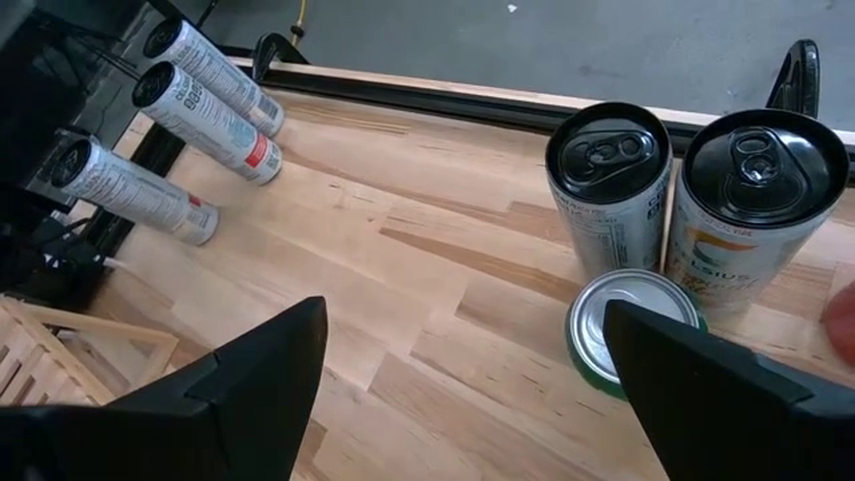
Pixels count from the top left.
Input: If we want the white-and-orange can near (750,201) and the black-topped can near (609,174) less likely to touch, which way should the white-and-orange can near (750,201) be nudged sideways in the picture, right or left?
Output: right
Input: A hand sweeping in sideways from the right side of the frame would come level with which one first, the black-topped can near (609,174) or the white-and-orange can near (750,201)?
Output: the white-and-orange can
